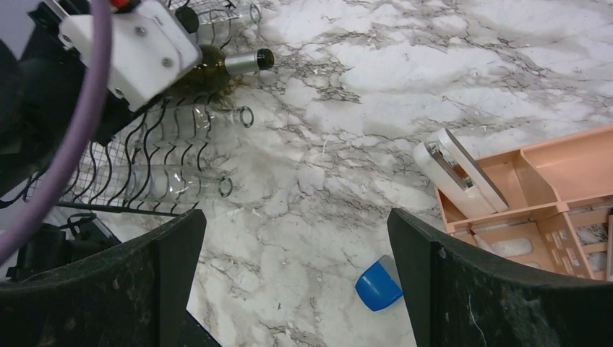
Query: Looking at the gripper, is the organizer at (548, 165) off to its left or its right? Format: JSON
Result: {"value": "right"}
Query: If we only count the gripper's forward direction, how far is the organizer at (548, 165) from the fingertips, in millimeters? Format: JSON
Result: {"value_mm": 110}
